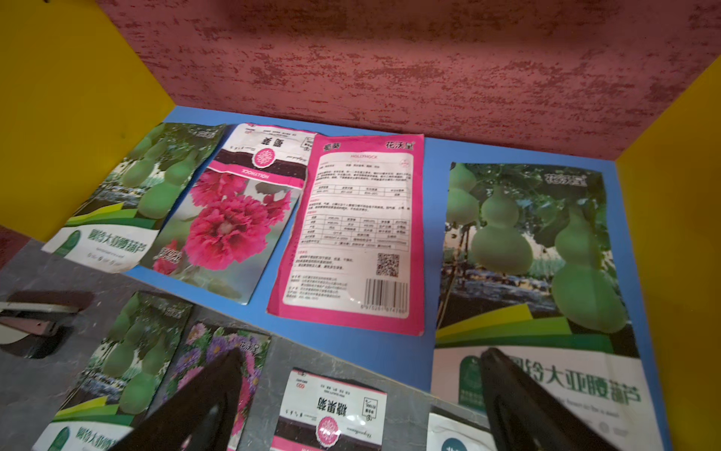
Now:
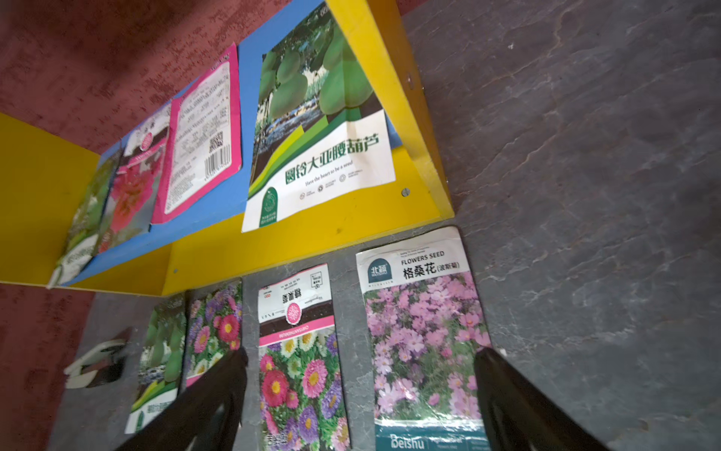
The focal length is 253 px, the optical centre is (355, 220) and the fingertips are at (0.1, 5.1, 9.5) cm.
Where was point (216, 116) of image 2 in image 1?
[390, 224]
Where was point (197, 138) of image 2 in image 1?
[354, 229]
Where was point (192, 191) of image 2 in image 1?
[338, 306]
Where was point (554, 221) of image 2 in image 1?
out of view
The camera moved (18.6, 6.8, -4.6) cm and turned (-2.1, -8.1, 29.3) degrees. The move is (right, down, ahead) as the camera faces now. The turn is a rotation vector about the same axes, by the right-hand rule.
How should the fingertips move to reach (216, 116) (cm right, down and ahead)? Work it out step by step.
In image 1: (390, 224)
Lens distortion: small
Without the rotation = (390, 224) rotated by (2.1, 8.1, -29.3) degrees = (421, 188)
Disparity in x = 421 - 216 = 205 px
Pixels from centre = 421 - 355 = 66 px
Depth = (focal length * move right - pixels from centre * move ahead) / disparity = (253 * 18.6 - 66 * (-4.6)) / 205 = (4705.8 - (-303.6)) / 205 = 5009.4 / 205 = 24.4 cm
Right of the camera: about -13.4 cm
Down from the camera: about -9.4 cm
Offset = (right, down, depth) - fingertips = (-13.4, -9.4, 24.4) - (0.1, 5.1, 9.5) = (-13.5, -14.5, 14.9) cm
Would the fingertips close on that exact spot? no
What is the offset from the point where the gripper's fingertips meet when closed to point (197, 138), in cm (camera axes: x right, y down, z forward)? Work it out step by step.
In image 1: (354, 229)
Lens distortion: small
Without the rotation = (354, 229) rotated by (2.1, 8.1, -29.3) degrees = (391, 210)
Disparity in x = 391 - 197 = 194 px
Pixels from centre = 391 - 355 = 36 px
Depth = (focal length * move right - pixels from centre * move ahead) / disparity = (253 * 18.6 - 36 * (-4.6)) / 194 = (4705.8 - (-165.6)) / 194 = 4871.4 / 194 = 25.1 cm
Right of the camera: about -15.7 cm
Down from the camera: about -7.6 cm
Offset = (right, down, depth) - fingertips = (-15.7, -7.6, 25.1) - (0.1, 5.1, 9.5) = (-15.8, -12.7, 15.6) cm
Would the fingertips close on that exact spot? no
